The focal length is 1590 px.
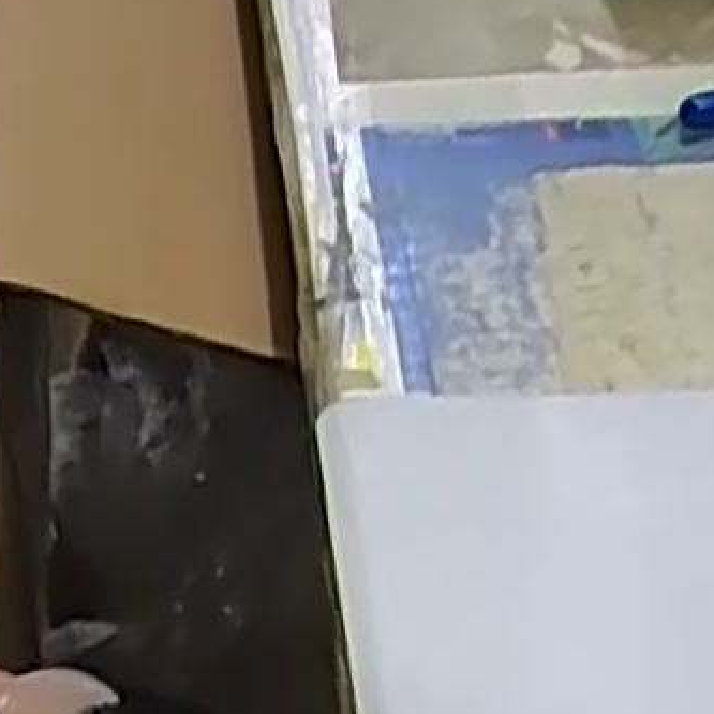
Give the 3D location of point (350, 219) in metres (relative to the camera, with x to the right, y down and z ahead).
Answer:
(-0.002, -0.039, 0.447)

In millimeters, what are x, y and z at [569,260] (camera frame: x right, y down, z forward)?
(58, -27, 439)

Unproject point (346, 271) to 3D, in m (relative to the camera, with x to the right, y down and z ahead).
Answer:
(-0.003, -0.023, 0.432)

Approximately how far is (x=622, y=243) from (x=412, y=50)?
10.0cm

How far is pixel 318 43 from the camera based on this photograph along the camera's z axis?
494 mm

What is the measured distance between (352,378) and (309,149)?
91 mm

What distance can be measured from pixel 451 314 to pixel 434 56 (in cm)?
11.0

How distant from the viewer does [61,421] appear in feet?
2.90

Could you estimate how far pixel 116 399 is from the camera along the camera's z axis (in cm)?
85.7

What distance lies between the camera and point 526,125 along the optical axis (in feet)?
1.57

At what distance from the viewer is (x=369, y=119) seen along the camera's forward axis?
0.48 metres

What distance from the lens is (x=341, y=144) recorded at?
1.532ft

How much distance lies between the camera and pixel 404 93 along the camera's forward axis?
0.49 metres

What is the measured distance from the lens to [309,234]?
1.448 feet

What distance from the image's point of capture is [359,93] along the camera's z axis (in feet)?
1.59

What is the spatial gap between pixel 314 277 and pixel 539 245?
0.207 ft
